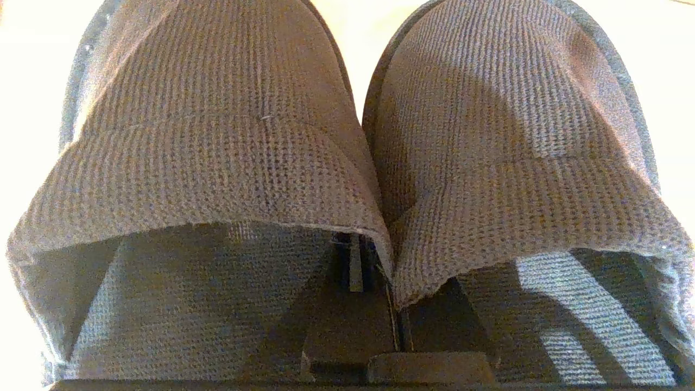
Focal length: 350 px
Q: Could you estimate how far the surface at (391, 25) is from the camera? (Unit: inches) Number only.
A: 10.2
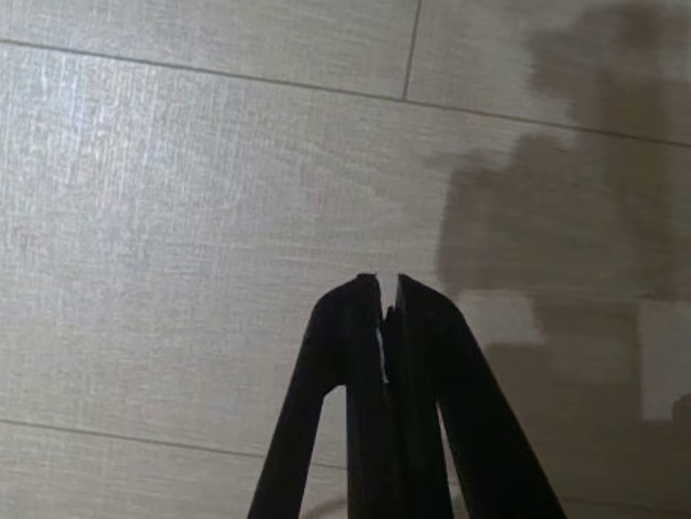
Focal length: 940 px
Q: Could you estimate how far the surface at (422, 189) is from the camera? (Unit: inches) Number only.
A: 19.2
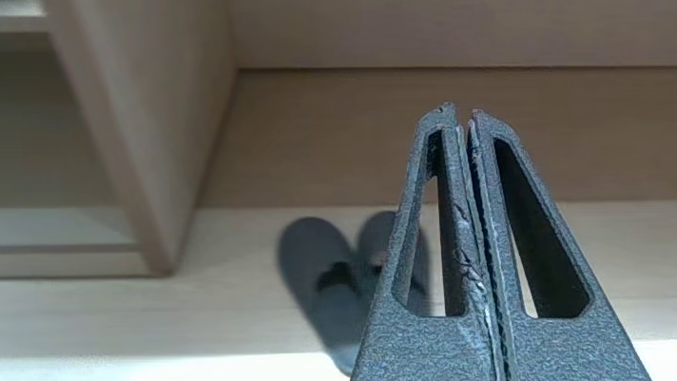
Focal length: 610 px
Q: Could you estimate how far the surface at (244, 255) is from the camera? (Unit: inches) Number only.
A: 38.0
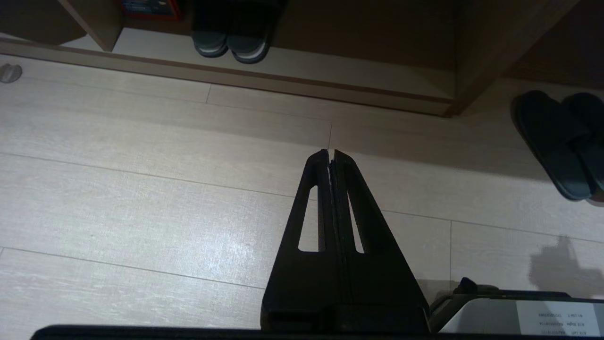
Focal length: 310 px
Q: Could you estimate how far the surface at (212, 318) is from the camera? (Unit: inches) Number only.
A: 23.8
